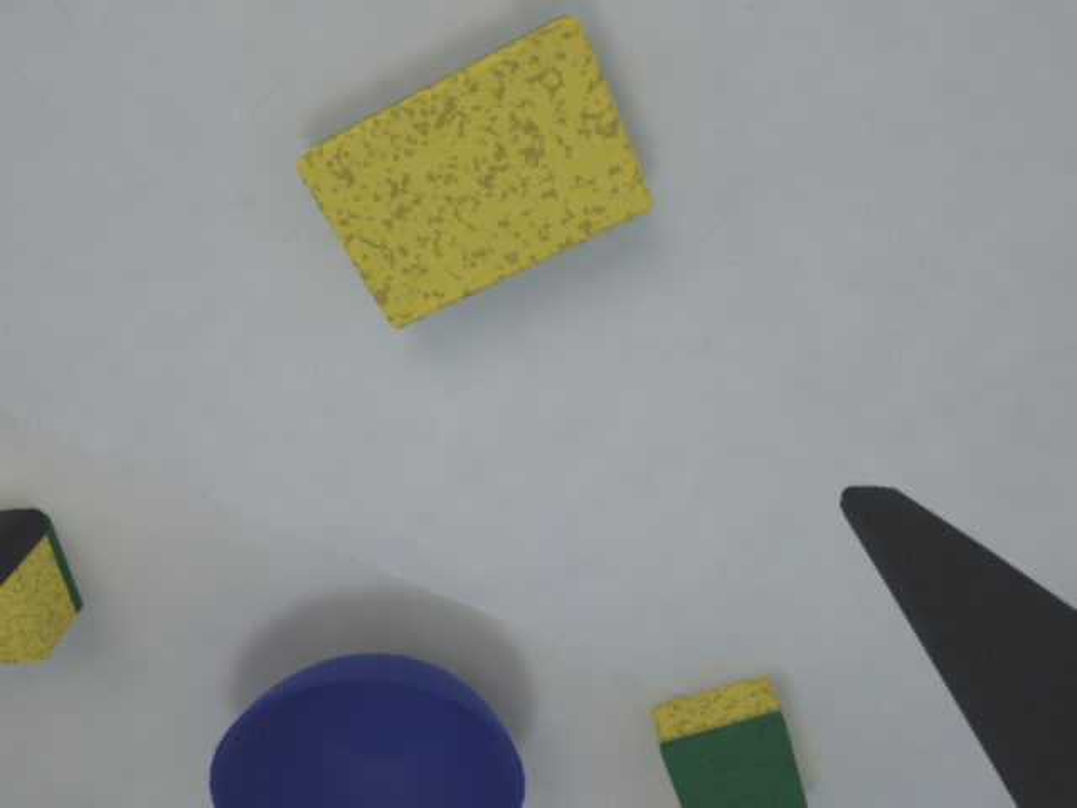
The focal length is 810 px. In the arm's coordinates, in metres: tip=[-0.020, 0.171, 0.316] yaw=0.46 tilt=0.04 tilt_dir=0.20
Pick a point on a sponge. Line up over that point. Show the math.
Sponge: pixel (478, 174)
Going straight down, the gripper lands at: (476, 159)
Error right in the picture: about 0.001 m
Error up in the picture: about -0.005 m
Picture right, in the arm's axes = (cos(yaw), sin(yaw)) = (cos(0.46), sin(0.46)) = (0.896, 0.444)
Picture up, in the arm's axes = (-sin(yaw), cos(yaw)) = (-0.444, 0.896)
Move = error right * picture right + error up * picture up = 0.001 * (0.896, 0.444) + (-0.005) * (-0.444, 0.896) = (0.003, -0.004) m
Target = tip + move = (-0.020, 0.171) + (0.003, -0.004) = (-0.017, 0.167) m
Distance to move = sqrt(0.003^2 + (-0.004)^2) = 0.005 m
Lined up already (within 0.02 m)? 0.005 < 0.02, so yes
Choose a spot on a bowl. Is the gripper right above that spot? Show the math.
Bowl: pixel (367, 741)
Going straight down, the gripper lands at: (476, 159)
Error right in the picture: about -0.077 m
Error up in the picture: about -0.309 m
Picture right, in the arm's axes = (cos(yaw), sin(yaw)) = (cos(0.46), sin(0.46)) = (0.896, 0.444)
Picture up, in the arm's axes = (-sin(yaw), cos(yaw)) = (-0.444, 0.896)
Move = error right * picture right + error up * picture up = -0.077 * (0.896, 0.444) + (-0.309) * (-0.444, 0.896) = (0.068, -0.311) m
Target = tip + move = (-0.020, 0.171) + (0.068, -0.311) = (0.048, -0.140) m
Distance to move = sqrt(0.068^2 + (-0.311)^2) = 0.318 m
Lined up (within 0.02 m)? 0.318 >= 0.02, so no
